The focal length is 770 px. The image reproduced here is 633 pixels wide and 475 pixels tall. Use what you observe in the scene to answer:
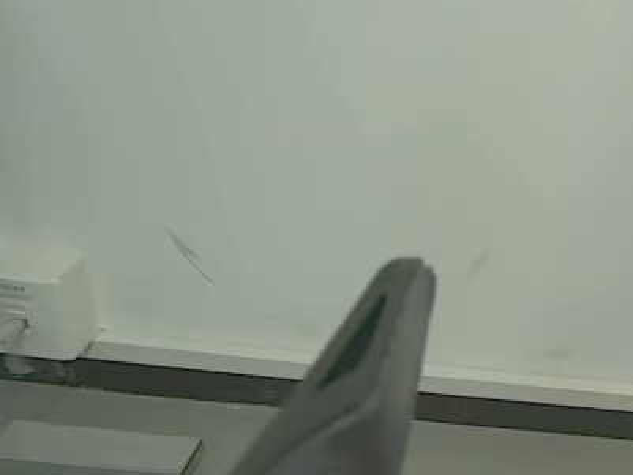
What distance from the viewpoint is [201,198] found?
73.4 centimetres

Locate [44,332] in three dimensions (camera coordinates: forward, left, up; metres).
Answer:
(0.809, 0.236, -0.086)

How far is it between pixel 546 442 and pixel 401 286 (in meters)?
0.71

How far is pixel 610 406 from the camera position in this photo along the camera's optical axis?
70.5 cm

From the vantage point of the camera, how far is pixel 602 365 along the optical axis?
2.291ft

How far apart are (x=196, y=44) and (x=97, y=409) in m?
0.39

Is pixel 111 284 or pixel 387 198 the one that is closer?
pixel 387 198

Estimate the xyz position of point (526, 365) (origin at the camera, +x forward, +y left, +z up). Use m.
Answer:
(0.725, -0.196, -0.124)

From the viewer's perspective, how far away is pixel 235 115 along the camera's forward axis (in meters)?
0.68

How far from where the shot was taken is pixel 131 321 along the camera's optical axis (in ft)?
2.74

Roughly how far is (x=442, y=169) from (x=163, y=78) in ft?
0.77

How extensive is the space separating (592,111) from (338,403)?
54.5cm

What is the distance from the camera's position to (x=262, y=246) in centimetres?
74.2

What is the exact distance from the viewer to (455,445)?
760mm

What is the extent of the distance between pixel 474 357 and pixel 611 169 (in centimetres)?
24.0

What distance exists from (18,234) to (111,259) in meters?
0.09

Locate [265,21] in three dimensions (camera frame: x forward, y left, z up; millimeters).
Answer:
(628, 36, 166)

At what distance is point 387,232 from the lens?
27.32 inches

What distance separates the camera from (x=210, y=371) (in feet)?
2.71
